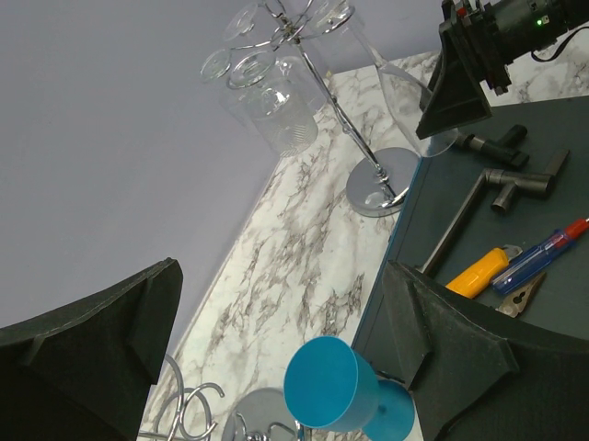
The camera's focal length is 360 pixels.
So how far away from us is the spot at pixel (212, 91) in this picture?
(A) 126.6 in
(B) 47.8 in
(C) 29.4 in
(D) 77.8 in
C
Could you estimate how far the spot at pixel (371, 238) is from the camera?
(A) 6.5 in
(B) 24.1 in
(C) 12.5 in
B
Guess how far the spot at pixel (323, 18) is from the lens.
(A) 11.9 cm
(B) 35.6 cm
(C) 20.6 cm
B
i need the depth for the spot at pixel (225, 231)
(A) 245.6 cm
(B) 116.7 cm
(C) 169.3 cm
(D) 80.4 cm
D
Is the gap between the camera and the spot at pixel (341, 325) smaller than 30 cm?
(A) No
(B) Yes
A
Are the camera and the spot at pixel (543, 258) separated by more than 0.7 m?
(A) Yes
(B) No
B
